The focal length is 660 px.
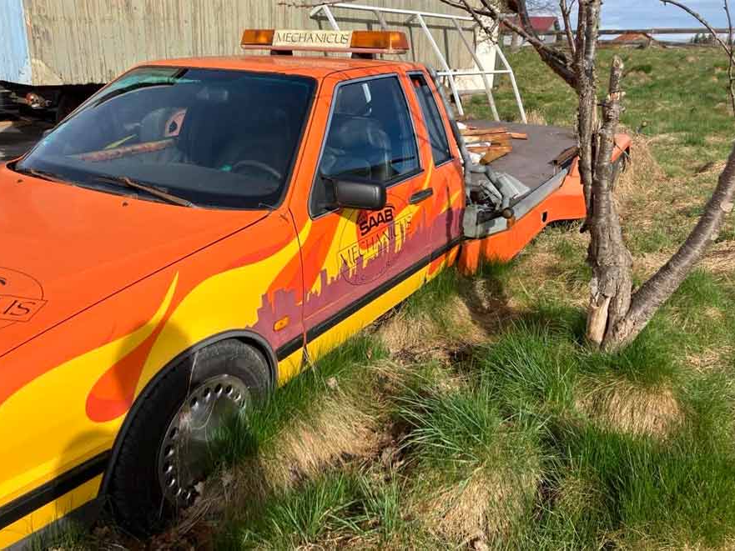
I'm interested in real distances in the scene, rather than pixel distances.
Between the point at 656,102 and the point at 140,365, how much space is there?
1644 centimetres

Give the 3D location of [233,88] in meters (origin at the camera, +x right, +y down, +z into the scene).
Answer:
(-0.67, -0.93, 3.30)

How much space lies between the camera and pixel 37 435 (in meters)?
1.85

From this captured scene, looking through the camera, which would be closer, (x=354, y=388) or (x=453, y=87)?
(x=354, y=388)

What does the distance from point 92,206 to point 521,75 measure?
19.9m

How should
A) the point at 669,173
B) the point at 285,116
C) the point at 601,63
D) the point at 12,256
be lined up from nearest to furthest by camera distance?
the point at 12,256 → the point at 285,116 → the point at 669,173 → the point at 601,63

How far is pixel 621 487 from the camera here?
2.51 metres

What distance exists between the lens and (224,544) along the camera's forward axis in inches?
90.3

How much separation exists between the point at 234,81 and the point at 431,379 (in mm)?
1780

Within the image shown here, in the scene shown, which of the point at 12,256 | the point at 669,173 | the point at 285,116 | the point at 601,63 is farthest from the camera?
the point at 601,63

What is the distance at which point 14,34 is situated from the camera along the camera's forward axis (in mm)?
7189

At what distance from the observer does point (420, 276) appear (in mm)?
3926

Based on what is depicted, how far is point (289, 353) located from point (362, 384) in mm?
493

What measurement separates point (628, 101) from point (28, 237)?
16.5 m

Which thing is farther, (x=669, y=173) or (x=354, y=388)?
(x=669, y=173)

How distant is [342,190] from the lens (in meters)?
2.90

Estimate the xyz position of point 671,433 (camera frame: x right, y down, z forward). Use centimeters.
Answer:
(134, 70, 293)

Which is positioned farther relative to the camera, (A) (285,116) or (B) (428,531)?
(A) (285,116)

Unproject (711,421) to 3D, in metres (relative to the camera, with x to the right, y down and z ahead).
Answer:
(1.53, 0.65, 2.96)

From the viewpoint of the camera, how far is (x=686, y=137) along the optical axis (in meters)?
11.3

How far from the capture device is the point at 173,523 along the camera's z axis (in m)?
2.44

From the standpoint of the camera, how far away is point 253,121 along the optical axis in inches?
124

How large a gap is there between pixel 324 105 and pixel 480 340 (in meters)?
1.67
